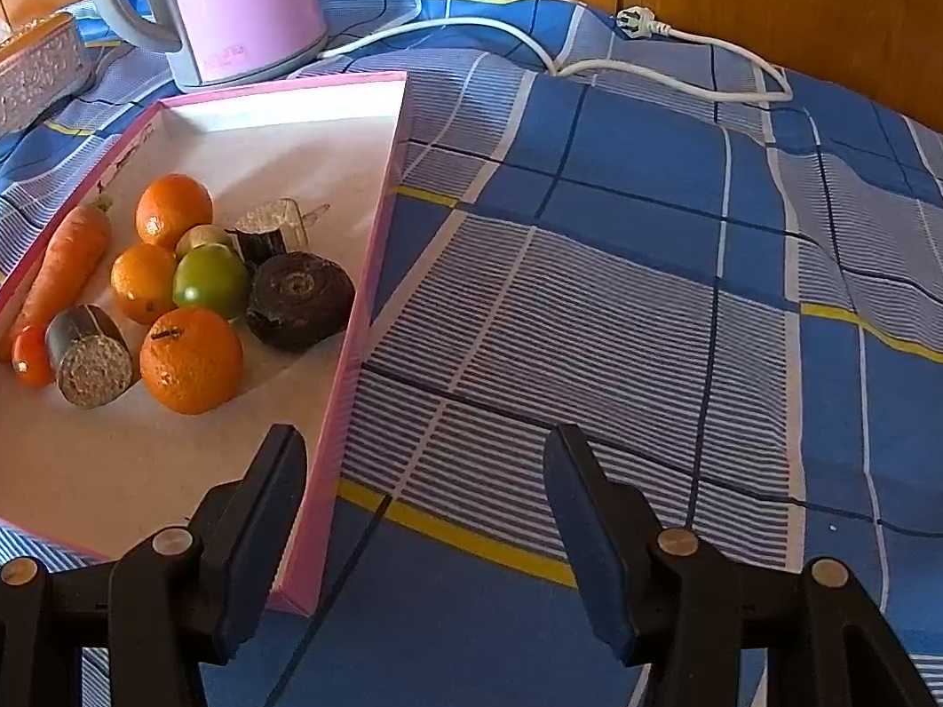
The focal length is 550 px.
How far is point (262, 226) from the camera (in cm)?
22.5
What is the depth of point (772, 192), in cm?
26.7
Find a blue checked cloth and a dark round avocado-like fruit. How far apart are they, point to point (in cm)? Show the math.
Blue checked cloth: at (807, 320), depth ≈ 20.7 cm
Dark round avocado-like fruit: at (299, 304), depth ≈ 19.6 cm
Offset in the image plane ≈ 22.3 cm
Depth offset = 20.7 - 19.6 = 1.1 cm
Straight-line distance = sqrt(offset in the image plane^2 + depth offset^2) = sqrt(22.3^2 + 1.1^2) = 22.3 cm
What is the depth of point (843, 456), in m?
0.157
